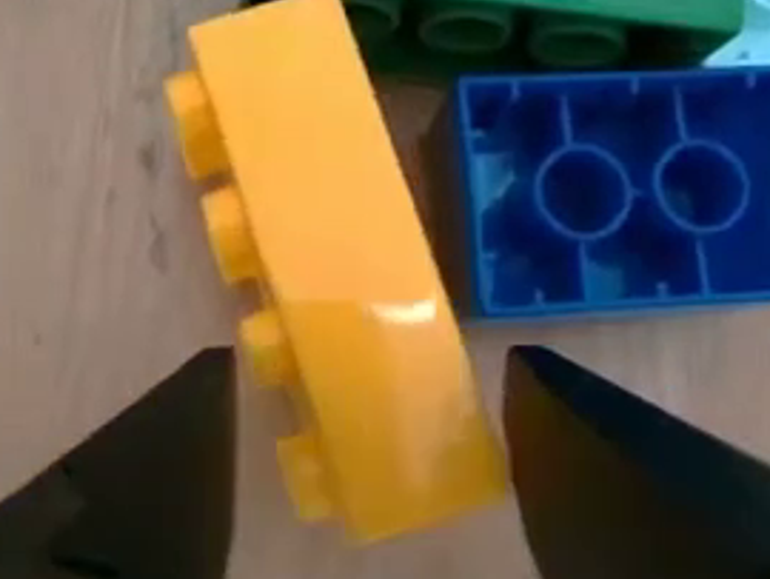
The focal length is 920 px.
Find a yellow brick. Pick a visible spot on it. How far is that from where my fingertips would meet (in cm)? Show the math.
Where the fingertips would meet: pixel (369, 380), depth ≈ 10.9 cm
Yellow brick: pixel (320, 263), depth ≈ 10.5 cm
Ahead = object depth − fingertip depth = 10.5 − 10.9 = -0.4 cm
Right of the fingertips ≈ -0.6 cm
Down from the fingertips ≈ -1.4 cm
Total distance = √(ahead² + right² + down²) = √((-0.4)² + (-0.6)² + (-1.4)²) = 1.6 cm
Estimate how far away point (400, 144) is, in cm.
14.2
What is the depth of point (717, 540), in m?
0.06
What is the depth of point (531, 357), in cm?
10.1
